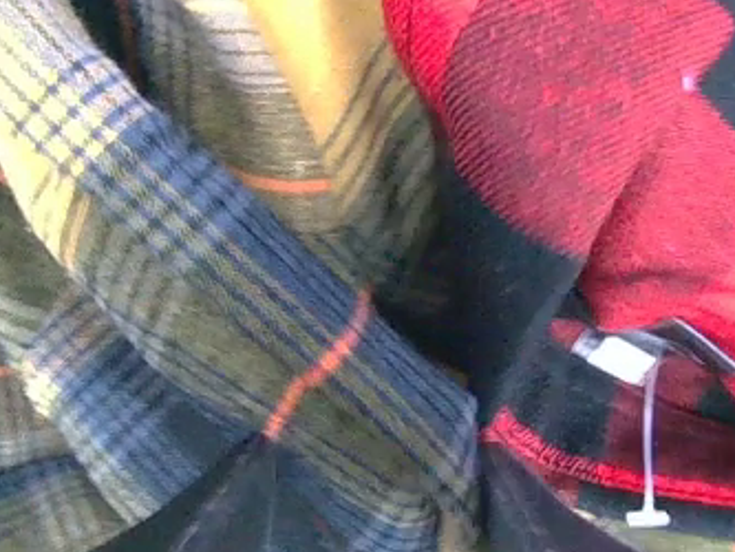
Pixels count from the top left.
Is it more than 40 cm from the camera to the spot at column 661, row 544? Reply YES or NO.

NO

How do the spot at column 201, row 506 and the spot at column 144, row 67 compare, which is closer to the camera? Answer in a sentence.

Measured from the camera, the closer of the spot at column 201, row 506 and the spot at column 144, row 67 is the spot at column 201, row 506.

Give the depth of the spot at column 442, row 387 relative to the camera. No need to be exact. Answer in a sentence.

The range from the camera to the spot at column 442, row 387 is 13 cm.

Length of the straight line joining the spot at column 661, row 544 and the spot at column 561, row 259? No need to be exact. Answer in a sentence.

The vector from the spot at column 661, row 544 to the spot at column 561, row 259 has a length of 9 cm.

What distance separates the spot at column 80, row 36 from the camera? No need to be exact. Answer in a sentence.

In camera coordinates, the spot at column 80, row 36 has a depth of 11 cm.

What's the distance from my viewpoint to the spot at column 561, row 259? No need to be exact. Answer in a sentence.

The z-distance from the camera to the spot at column 561, row 259 is 12 cm.

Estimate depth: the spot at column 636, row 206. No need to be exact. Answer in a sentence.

By my estimate, the spot at column 636, row 206 is 13 cm from the camera.

